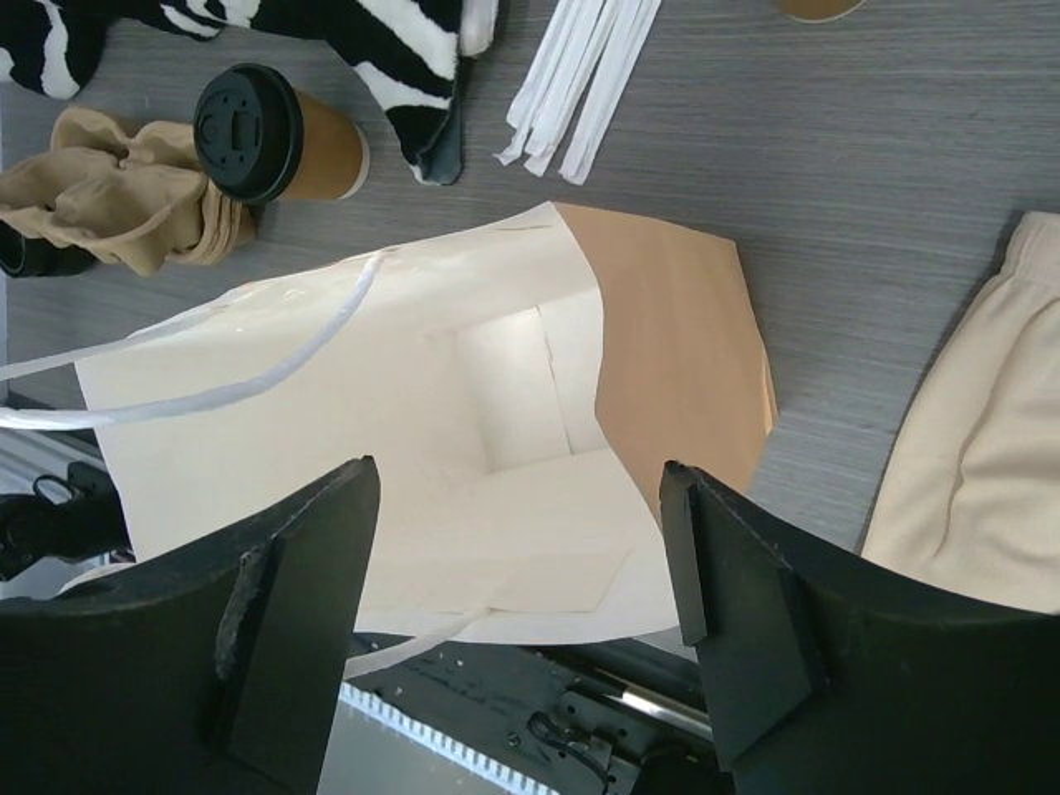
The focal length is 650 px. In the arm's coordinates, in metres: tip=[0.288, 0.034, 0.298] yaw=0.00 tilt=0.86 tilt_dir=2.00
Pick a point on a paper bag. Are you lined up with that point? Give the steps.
Paper bag: at (524, 365)
Going straight down, the gripper lands at: (724, 379)
Offset right in the image ≈ -0.132 m
Offset up in the image ≈ 0.006 m
Image right, in the arm's axes = (cos(yaw), sin(yaw)) = (cos(0.00), sin(0.00)) = (1.000, 0.000)
Image up, in the arm's axes = (-sin(yaw), cos(yaw)) = (0.000, 1.000)
Move = offset right × image right + offset up × image up = -0.132 × (1.000, 0.000) + 0.006 × (0.000, 1.000) = (-0.132, 0.006) m
Goal = tip + move = (0.288, 0.034) + (-0.132, 0.006) = (0.156, 0.040) m
Distance to move = √((-0.132)² + 0.006²) = 0.132 m
Lined up (within 0.02 m)? 0.132 ≥ 0.02, so no
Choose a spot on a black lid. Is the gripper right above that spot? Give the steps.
Black lid: at (249, 111)
Going straight down, the gripper lands at: (724, 379)
Offset right in the image ≈ -0.285 m
Offset up in the image ≈ 0.168 m
Image right, in the arm's axes = (cos(yaw), sin(yaw)) = (cos(0.00), sin(0.00)) = (1.000, 0.000)
Image up, in the arm's axes = (-sin(yaw), cos(yaw)) = (0.000, 1.000)
Move = offset right × image right + offset up × image up = -0.285 × (1.000, 0.000) + 0.168 × (0.000, 1.000) = (-0.285, 0.168) m
Goal = tip + move = (0.288, 0.034) + (-0.285, 0.168) = (0.003, 0.202) m
Distance to move = √((-0.285)² + 0.168²) = 0.331 m
Lined up (within 0.02 m)? 0.331 ≥ 0.02, so no
